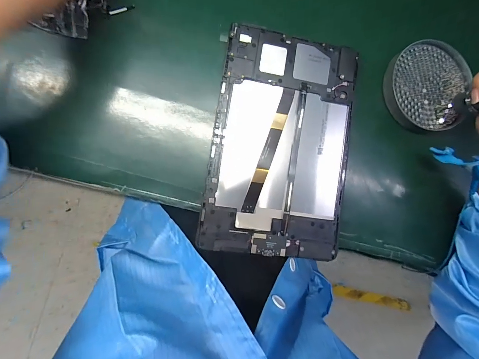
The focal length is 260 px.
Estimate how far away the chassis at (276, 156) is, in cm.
27.8
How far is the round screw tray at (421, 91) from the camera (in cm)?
32.3
